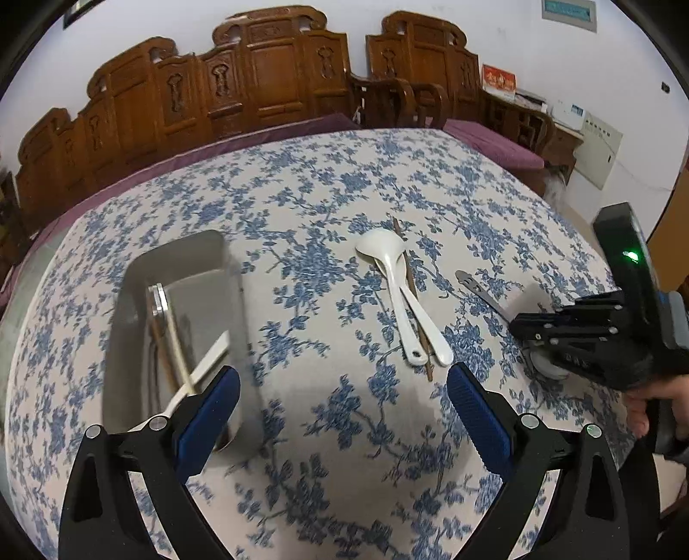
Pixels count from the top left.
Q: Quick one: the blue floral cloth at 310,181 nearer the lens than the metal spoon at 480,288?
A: no
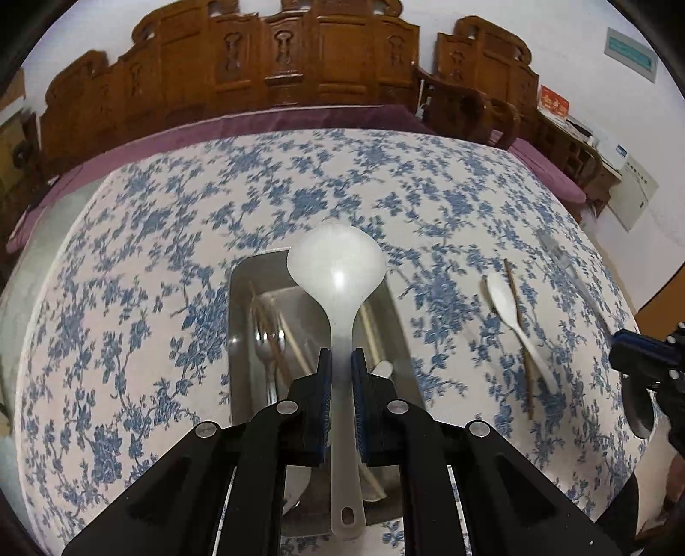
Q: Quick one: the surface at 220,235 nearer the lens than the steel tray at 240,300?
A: no
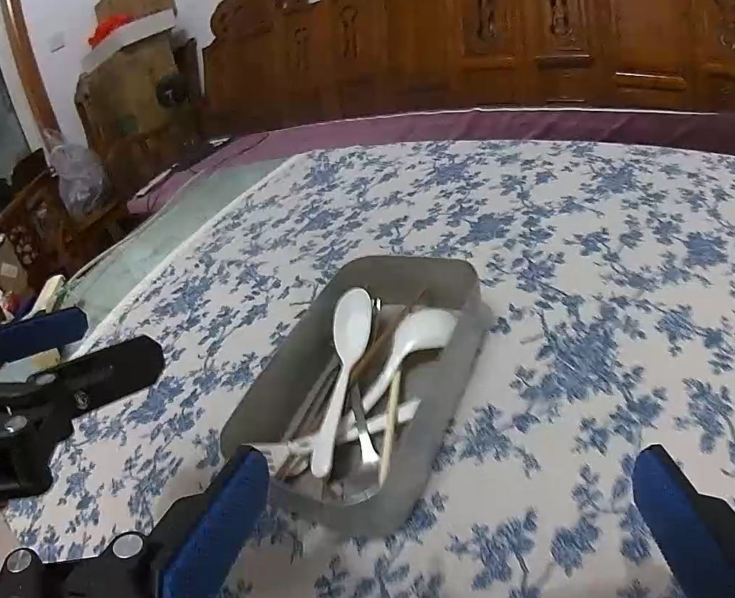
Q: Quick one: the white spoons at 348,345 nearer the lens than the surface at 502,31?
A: yes
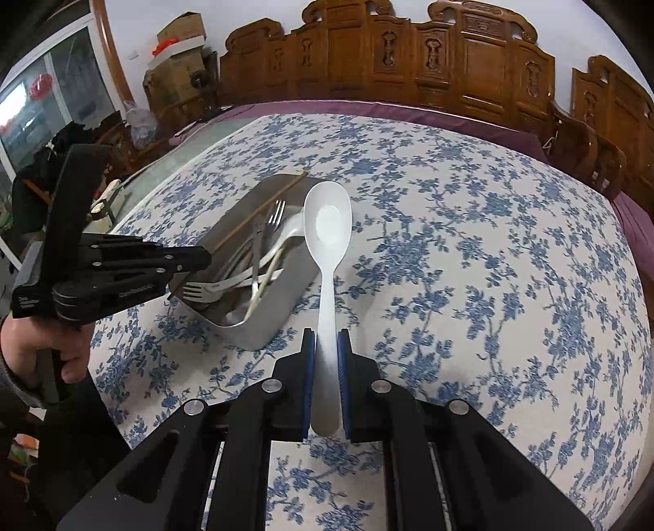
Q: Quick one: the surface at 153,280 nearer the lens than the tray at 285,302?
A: yes
